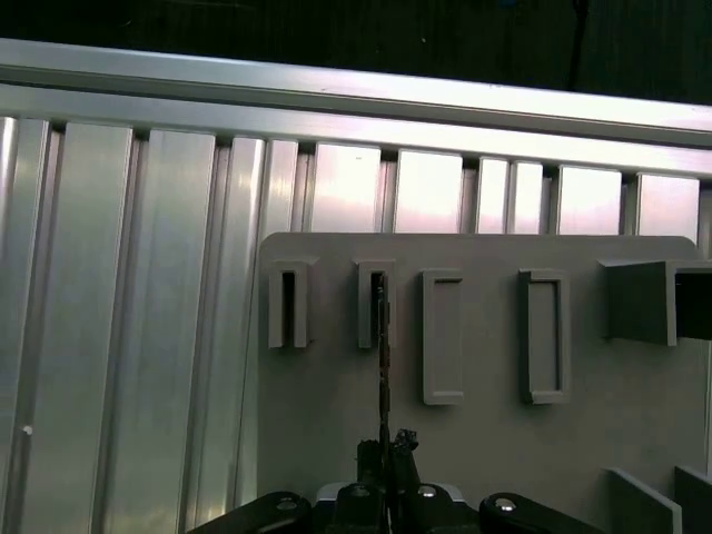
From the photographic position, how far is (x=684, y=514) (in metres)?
0.19

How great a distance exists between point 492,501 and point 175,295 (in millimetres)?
157

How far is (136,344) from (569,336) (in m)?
0.20

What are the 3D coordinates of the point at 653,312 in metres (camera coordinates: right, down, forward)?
(0.118, 0.015, 0.173)

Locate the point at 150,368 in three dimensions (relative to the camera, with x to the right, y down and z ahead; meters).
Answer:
(-0.094, 0.044, 0.201)

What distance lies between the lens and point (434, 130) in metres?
0.21

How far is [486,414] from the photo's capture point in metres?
0.20

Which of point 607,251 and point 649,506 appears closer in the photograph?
point 649,506

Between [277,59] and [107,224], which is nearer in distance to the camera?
[107,224]

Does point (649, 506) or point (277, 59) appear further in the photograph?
point (277, 59)

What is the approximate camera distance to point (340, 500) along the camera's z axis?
0.357 feet

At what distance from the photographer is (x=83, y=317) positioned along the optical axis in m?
0.20

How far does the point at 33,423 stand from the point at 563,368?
0.24 m

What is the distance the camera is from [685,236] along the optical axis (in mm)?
213

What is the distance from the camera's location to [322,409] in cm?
19.8

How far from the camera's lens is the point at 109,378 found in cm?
20.1

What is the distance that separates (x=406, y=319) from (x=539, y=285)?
0.199ft
